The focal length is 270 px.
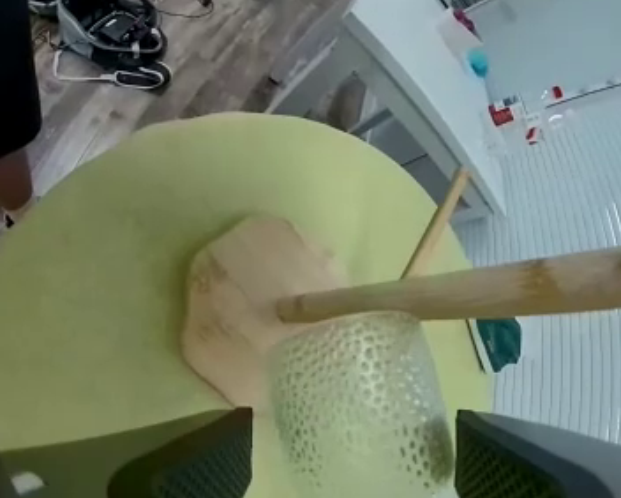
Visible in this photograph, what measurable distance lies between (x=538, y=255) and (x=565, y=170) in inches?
10.51

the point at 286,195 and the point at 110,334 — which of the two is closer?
the point at 110,334

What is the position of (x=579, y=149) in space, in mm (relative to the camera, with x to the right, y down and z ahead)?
(723, -307, 495)

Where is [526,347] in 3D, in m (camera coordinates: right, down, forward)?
(0.422, 0.187, 0.392)

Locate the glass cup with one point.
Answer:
(362,437)

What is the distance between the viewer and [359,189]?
0.297 m

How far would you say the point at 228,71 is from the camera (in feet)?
3.141

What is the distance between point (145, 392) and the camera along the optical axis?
14.0 centimetres

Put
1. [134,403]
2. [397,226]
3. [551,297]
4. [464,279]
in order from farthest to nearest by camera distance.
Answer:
[397,226], [134,403], [464,279], [551,297]

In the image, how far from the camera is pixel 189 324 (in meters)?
0.160

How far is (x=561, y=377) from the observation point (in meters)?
0.372

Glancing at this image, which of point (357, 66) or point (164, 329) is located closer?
point (164, 329)

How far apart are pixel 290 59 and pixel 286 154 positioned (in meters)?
1.129

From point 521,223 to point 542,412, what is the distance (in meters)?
0.487

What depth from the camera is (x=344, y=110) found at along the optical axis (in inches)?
55.44

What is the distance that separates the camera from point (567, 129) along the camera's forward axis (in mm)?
538

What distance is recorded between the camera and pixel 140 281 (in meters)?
0.156

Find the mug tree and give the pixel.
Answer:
(591, 278)

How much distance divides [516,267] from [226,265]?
167mm

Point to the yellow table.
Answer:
(94, 297)
